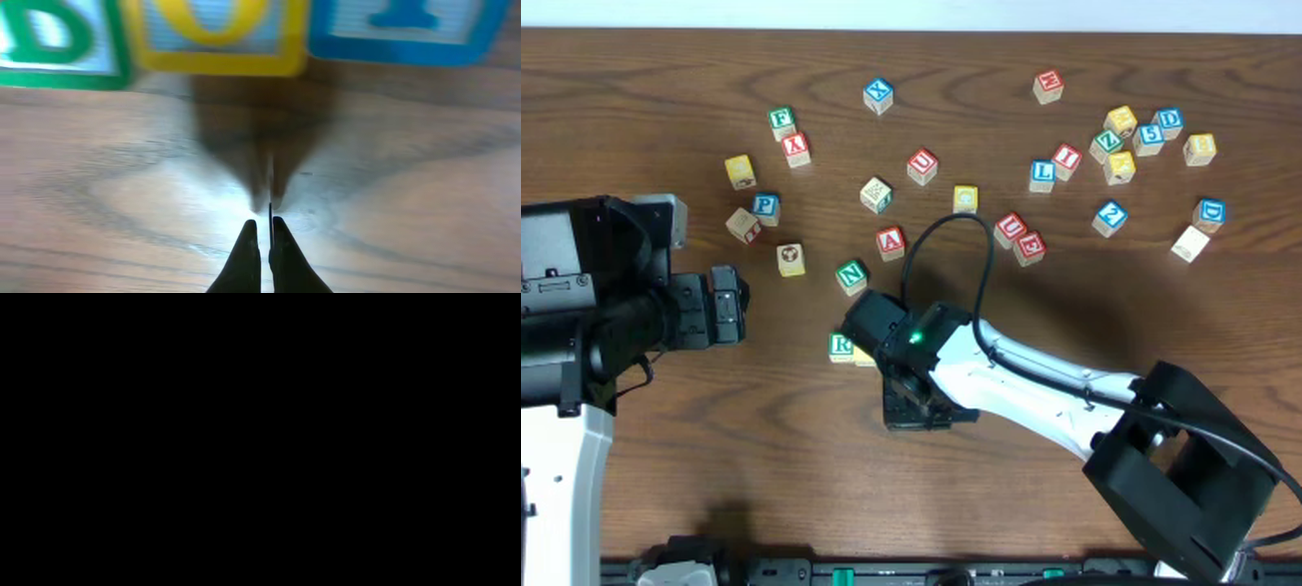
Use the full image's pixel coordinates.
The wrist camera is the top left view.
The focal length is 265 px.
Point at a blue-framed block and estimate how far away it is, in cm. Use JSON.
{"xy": [406, 28], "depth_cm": 4.2}
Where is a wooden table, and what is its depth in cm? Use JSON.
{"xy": [423, 187], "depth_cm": 9.6}
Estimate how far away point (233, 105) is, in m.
0.08
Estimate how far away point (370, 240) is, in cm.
11.0
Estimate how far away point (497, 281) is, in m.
0.12
